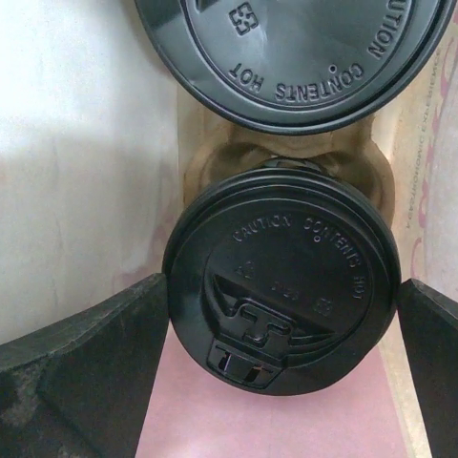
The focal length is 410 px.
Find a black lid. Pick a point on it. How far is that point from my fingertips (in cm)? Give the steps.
Where the fingertips would meet: at (282, 284), depth ≈ 14.9 cm
Black lid: at (282, 266), depth ≈ 13.9 cm
Ahead = object depth - fingertip depth = 13.9 - 14.9 = -1.0 cm
Right of the fingertips ≈ 0.0 cm
Down from the fingertips ≈ -0.7 cm
Total distance = √(ahead² + right² + down²) = √((-1.0)² + 0.0² + (-0.7)²) = 1.2 cm
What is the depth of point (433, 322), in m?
0.111
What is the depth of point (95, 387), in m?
0.093
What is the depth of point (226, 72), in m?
0.122
